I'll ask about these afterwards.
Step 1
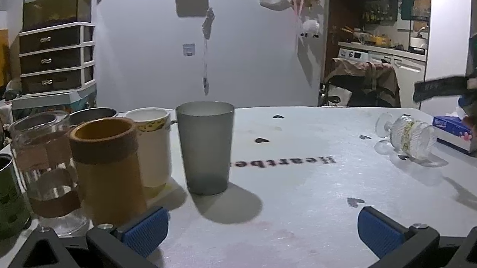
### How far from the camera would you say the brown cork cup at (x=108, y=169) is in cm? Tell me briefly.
24 centimeters.

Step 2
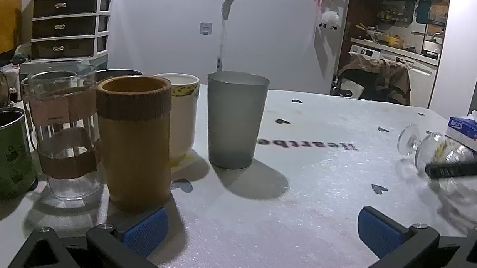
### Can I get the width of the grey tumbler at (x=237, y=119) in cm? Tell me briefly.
Probably around 7 centimeters.

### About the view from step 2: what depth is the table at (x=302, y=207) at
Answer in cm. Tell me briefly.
Its depth is about 31 centimeters.

